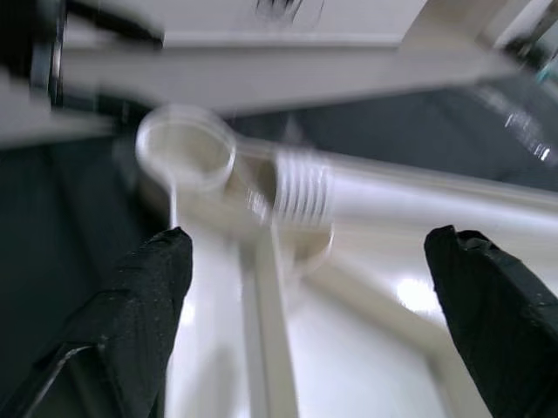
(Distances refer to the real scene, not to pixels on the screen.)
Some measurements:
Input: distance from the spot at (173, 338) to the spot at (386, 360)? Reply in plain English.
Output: Straight line: 14.5 centimetres.
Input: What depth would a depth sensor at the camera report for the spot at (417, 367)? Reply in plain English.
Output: It's about 20.0 centimetres away.
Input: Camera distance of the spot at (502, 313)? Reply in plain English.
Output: Depth: 7.2 centimetres.
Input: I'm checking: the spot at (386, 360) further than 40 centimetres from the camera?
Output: no
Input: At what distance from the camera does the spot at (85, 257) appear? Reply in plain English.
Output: Around 18.1 centimetres.
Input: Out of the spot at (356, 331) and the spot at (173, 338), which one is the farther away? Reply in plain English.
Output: The more distant is the spot at (356, 331).
